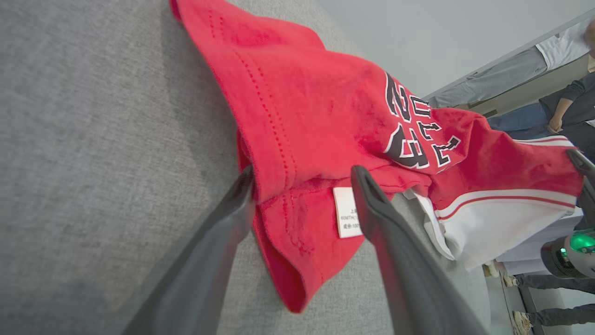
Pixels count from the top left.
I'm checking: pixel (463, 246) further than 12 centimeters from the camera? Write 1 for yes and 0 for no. 1
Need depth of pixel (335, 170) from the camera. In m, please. 0.127 meters
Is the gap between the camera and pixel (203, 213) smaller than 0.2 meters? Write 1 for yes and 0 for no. 1
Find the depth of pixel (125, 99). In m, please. 0.085 meters
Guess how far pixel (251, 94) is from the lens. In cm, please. 8.9 centimeters
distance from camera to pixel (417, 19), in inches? 23.0 inches
